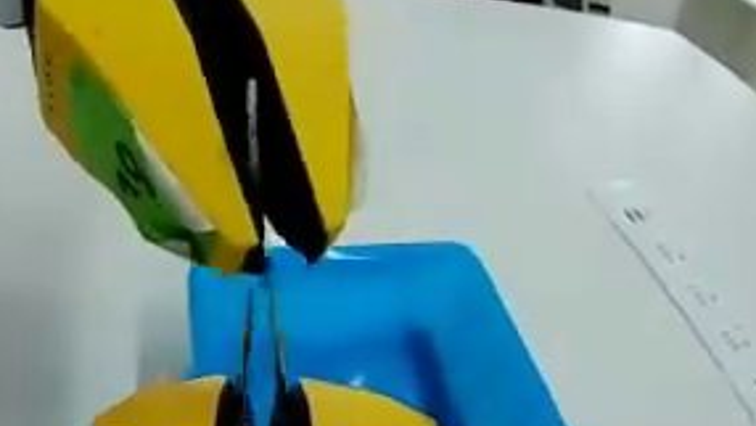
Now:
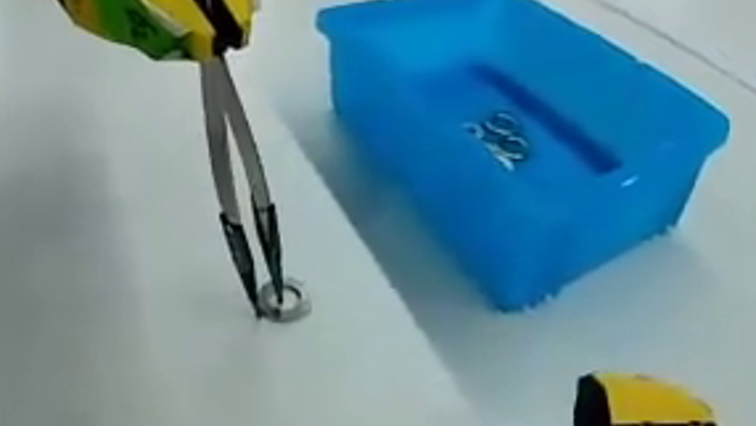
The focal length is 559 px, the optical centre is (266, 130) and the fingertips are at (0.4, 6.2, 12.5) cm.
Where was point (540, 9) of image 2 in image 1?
[493, 299]
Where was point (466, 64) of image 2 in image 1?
[399, 327]
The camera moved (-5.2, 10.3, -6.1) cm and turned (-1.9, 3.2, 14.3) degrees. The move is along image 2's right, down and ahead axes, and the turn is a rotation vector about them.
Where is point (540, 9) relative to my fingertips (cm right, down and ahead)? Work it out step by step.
In image 1: (493, 299)
Lens distortion: too large to triangulate
Depth by eye ≈ 26.6 cm
Right of the camera ≈ 14.5 cm
Down from the camera ≈ -6.4 cm
From the fingertips = (right, down, depth) − fingertips = (14.5, -6.4, 26.6) − (0.4, 6.2, 12.5) = (14.1, -12.6, 14.1) cm
If I closed now, would that point be between the fingertips? no
